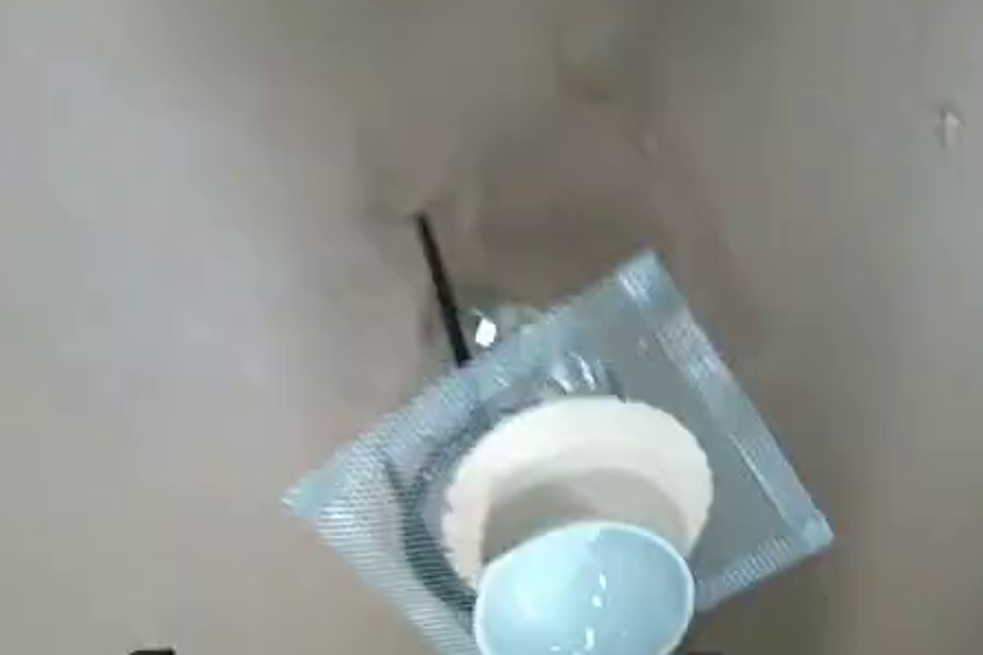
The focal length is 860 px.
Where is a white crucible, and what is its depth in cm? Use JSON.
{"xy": [580, 598], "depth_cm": 25.1}
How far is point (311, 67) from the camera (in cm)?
31.3
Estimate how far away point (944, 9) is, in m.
0.336
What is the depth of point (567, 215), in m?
0.353
